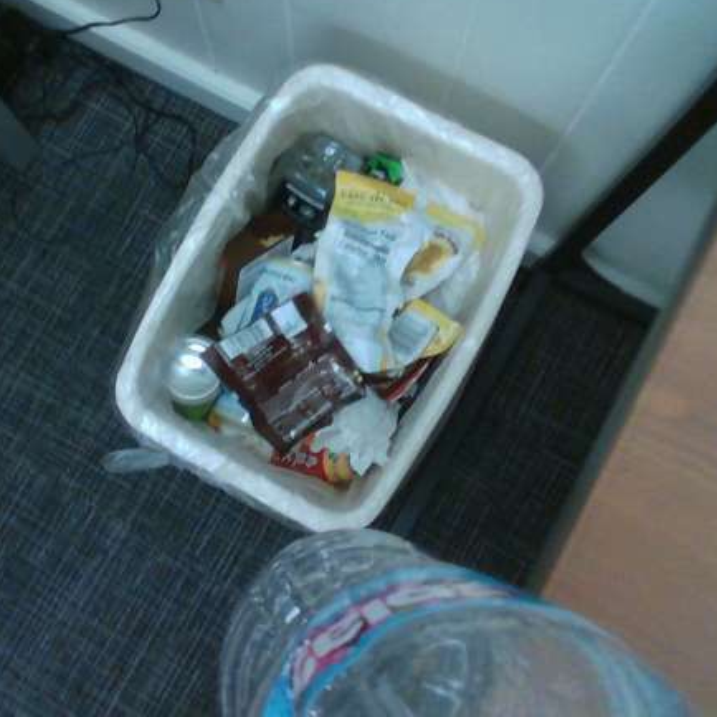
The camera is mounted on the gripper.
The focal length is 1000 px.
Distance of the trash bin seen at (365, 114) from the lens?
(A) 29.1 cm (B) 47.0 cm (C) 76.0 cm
(C) 76.0 cm
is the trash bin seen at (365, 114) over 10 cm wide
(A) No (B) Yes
(B) Yes
